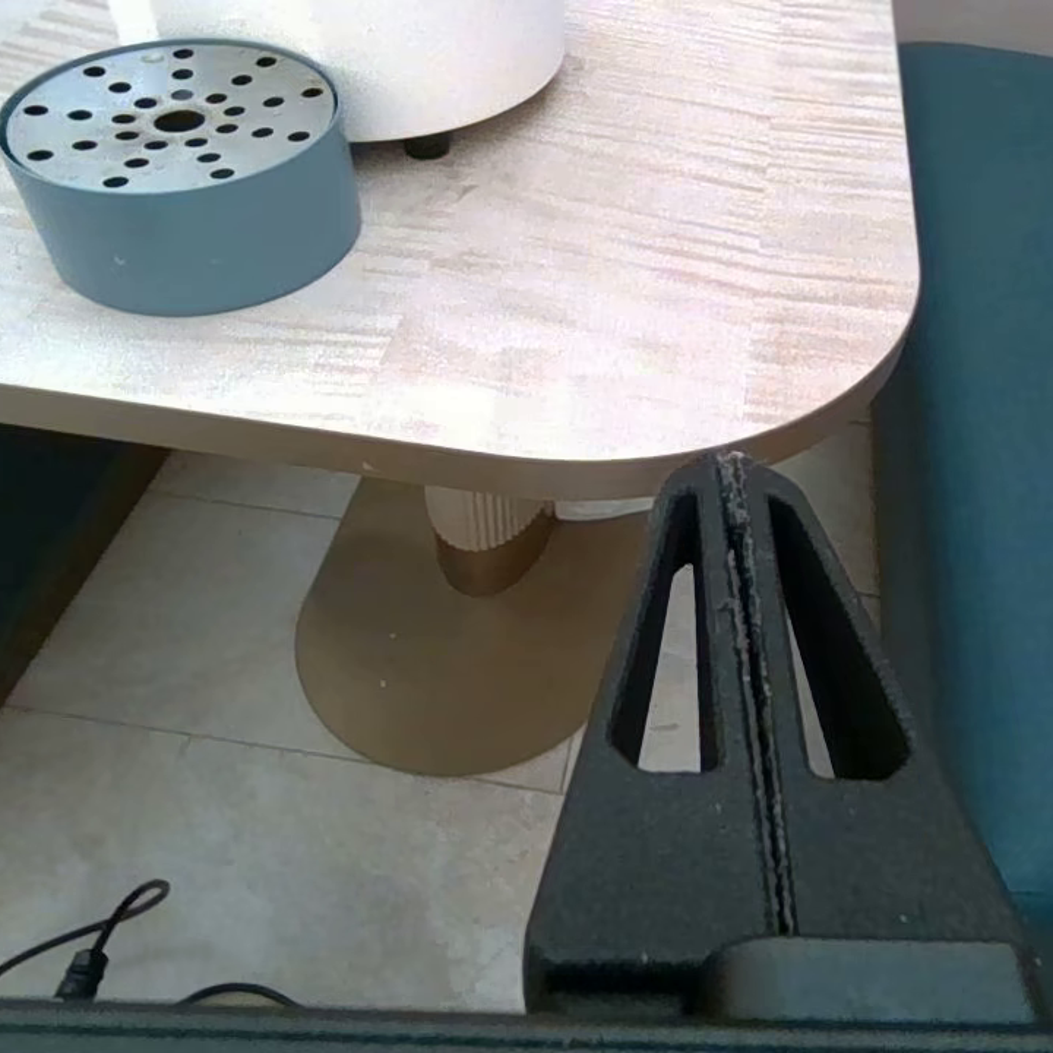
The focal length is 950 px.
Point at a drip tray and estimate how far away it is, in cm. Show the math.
Pixel: (176, 173)
Opposite edges: (28, 210), (347, 142)
Span in pixels = sqrt((347 - 28)**2 + (210 - 142)**2) = 326 px
Physical span ~ 11.9 cm
Distance = focal length * physical span / span in pixels = 950 * 11.9 / 326 = 34.7 cm
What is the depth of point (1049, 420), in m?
0.720
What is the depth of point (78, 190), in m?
0.331
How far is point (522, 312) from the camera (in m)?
0.405
